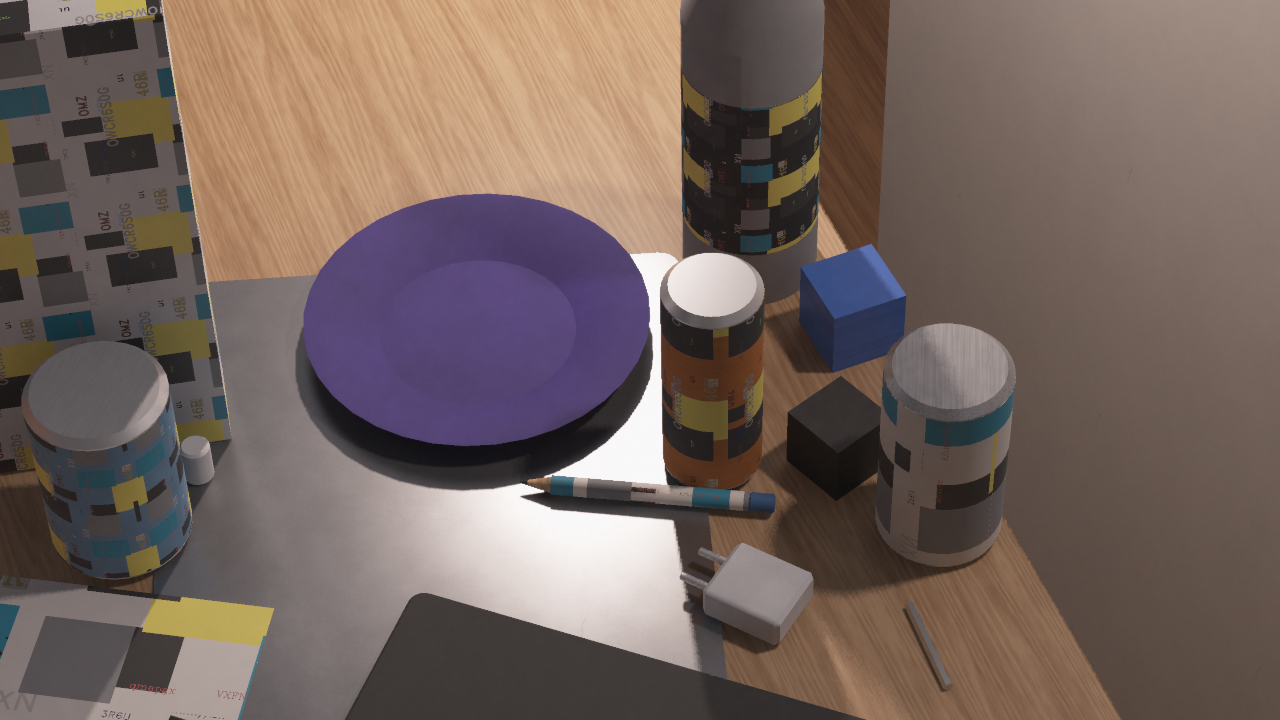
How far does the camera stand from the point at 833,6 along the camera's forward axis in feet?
10.964

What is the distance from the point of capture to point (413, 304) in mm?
1840

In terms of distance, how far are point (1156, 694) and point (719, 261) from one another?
0.758m

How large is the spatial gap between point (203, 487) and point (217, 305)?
134mm

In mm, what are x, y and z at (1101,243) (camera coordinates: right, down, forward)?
(304, -77, 2171)

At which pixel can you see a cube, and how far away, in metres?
(851, 307), 1.781 metres

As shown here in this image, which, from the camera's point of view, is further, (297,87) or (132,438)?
(297,87)

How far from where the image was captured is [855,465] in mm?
1737

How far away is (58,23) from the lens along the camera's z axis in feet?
5.097

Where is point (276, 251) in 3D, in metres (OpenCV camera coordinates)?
(-0.207, -0.062, 1.878)

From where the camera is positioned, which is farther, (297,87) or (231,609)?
(297,87)

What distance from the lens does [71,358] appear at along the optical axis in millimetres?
1672

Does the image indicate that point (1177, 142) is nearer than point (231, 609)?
No

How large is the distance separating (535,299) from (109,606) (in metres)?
0.303

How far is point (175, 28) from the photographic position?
2.010 m

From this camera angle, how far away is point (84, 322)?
5.560 feet

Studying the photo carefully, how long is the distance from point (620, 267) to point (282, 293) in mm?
191

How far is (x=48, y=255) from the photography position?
1.656 meters
